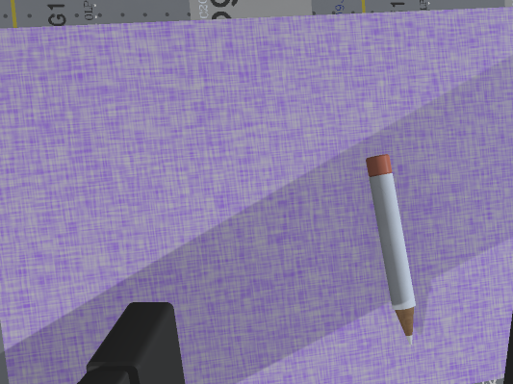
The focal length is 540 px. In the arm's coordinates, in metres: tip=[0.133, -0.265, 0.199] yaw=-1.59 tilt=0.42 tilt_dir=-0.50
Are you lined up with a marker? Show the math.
Marker: pixel (392, 241)
Going straight down, the gripper lands at: (265, 255)
Offset right in the image ≈ 0.085 m
Offset up in the image ≈ 0.009 m
Image right, in the arm's axes = (cos(yaw), sin(yaw)) = (cos(-1.59), sin(-1.59)) = (-0.019, -1.000)
Image up, in the arm's axes = (-sin(yaw), cos(yaw)) = (1.000, -0.019)
Move = offset right · image right + offset up · image up = 0.085 · (-0.019, -1.000) + 0.009 · (1.000, -0.019) = (0.007, -0.085) m
New position = tip + move = (0.133, -0.265) + (0.007, -0.085) = (0.140, -0.350) m
Length of the move = √(0.007² + (-0.085)²) = 0.085 m
Lined up (within 0.02 m)? 0.085 ≥ 0.02, so no
